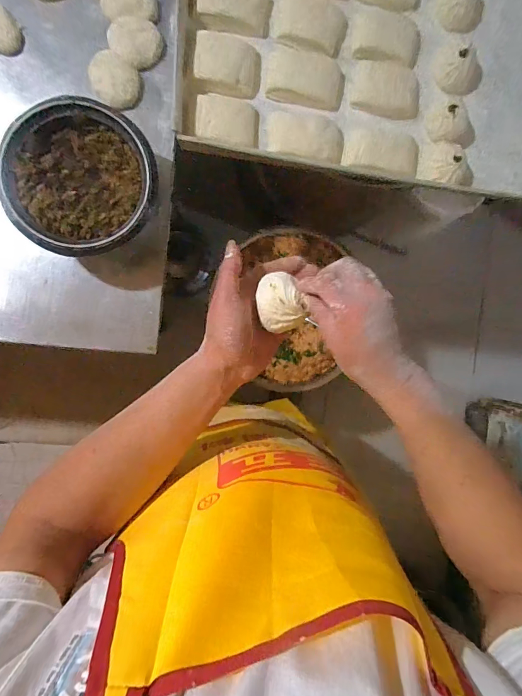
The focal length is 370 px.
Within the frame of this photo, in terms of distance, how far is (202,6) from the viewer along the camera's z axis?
0.510 m

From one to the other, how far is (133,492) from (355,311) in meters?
0.274

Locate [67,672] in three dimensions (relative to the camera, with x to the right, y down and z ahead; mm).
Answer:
(-104, 174, 199)

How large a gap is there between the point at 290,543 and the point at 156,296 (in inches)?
16.35

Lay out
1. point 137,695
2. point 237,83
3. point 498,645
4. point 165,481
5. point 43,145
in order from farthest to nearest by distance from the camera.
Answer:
point 237,83, point 43,145, point 165,481, point 498,645, point 137,695

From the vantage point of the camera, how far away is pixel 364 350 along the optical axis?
33.8 centimetres

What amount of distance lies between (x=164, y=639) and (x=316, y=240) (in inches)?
31.50

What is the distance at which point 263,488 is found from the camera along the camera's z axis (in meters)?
0.337

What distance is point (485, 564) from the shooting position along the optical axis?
1.104 feet

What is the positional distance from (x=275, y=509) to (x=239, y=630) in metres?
0.108

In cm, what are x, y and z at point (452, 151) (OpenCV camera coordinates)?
(28.1, -28.9, 54.5)

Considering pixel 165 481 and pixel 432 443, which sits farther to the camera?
pixel 165 481

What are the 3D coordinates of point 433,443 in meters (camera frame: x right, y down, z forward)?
(0.155, 0.086, 0.333)

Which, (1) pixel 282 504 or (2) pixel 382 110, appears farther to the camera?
(2) pixel 382 110

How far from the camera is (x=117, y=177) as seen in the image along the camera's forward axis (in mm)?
502

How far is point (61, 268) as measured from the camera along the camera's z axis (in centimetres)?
55.3

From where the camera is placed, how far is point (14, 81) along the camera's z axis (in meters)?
0.534

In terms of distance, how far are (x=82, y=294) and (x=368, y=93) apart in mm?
529

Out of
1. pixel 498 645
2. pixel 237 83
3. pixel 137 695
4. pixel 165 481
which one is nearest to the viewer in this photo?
pixel 137 695

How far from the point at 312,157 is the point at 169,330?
0.340 meters

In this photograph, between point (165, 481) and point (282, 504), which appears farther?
point (165, 481)

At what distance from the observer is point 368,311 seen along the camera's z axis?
334 millimetres

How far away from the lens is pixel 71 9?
0.541 m
